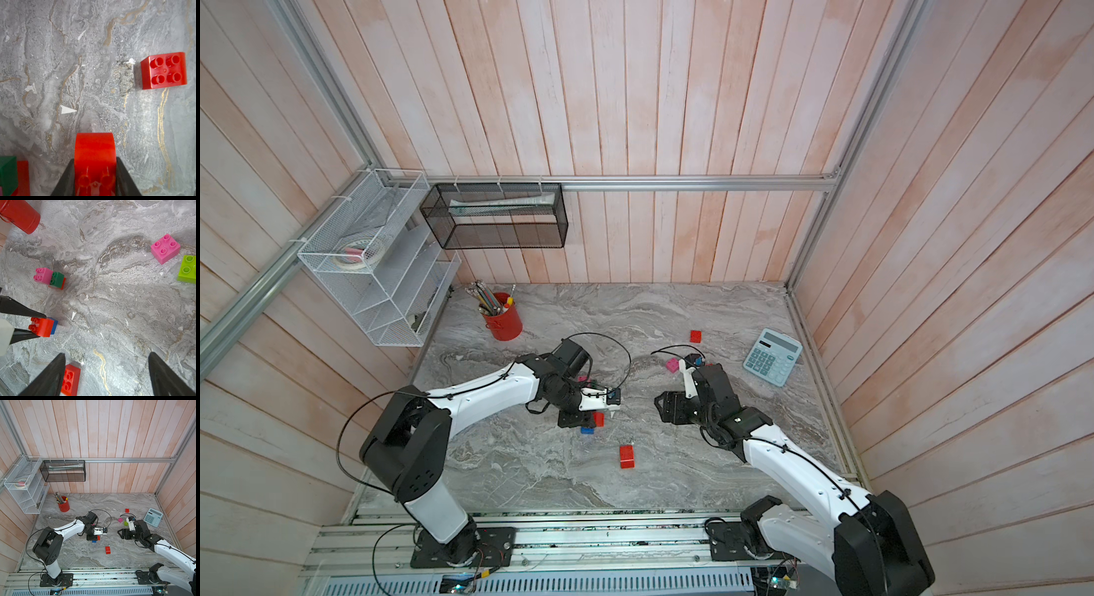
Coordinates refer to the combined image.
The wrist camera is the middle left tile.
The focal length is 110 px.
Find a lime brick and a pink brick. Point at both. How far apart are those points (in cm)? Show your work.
Lime brick: at (194, 269), depth ≈ 15.6 cm
Pink brick: at (165, 248), depth ≈ 17.5 cm
Gap across the image ≈ 4.7 cm
Depth gap = 17.5 − 15.6 = 1.9 cm
Distance = √(gap across the image² + depth gap²) = √(4.7² + 1.9²) = 5.1 cm
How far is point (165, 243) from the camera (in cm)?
18.2
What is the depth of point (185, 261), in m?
0.162
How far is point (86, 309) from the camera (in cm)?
24.6
